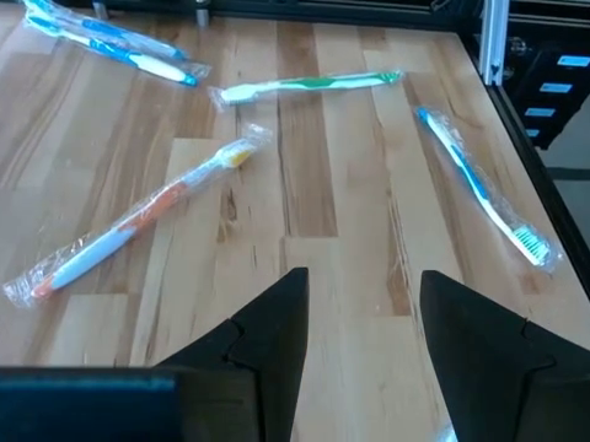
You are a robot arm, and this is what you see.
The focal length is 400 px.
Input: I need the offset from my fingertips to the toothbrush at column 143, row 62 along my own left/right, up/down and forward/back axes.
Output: left by 7.6 inches, then up by 2.9 inches, then forward by 12.5 inches
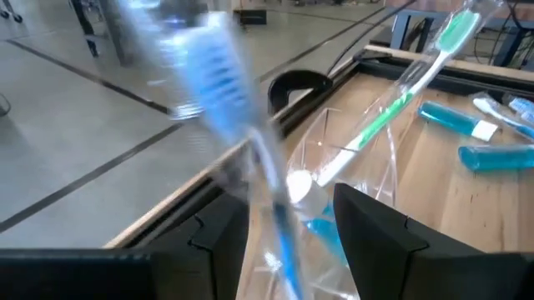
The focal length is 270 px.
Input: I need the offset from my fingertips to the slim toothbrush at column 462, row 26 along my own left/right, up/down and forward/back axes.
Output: right by 5.0 inches, then up by 3.0 inches, then forward by 4.5 inches
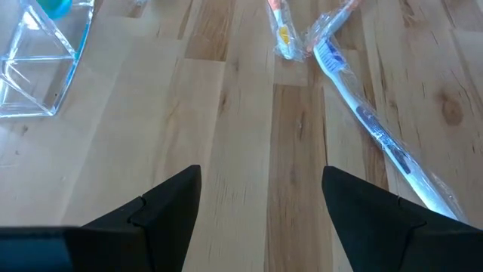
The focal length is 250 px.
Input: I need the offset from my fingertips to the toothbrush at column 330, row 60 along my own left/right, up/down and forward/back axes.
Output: right by 2.4 inches, then up by 1.8 inches, then forward by 4.5 inches
